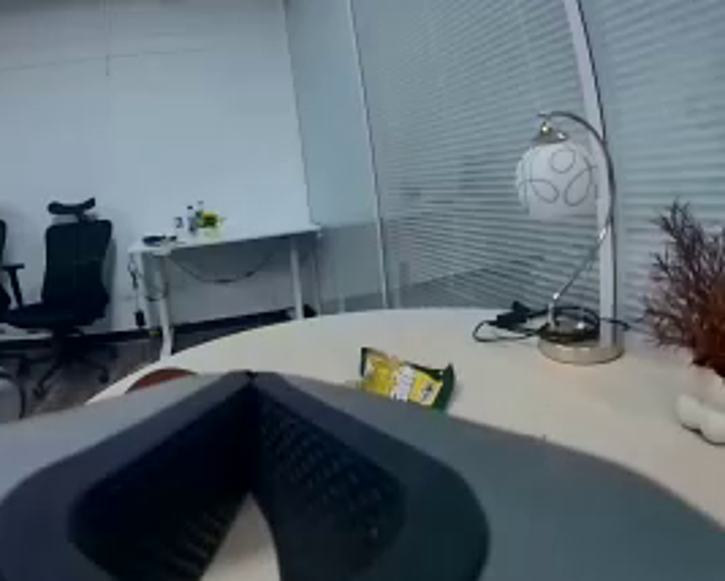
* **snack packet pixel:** (405, 376)
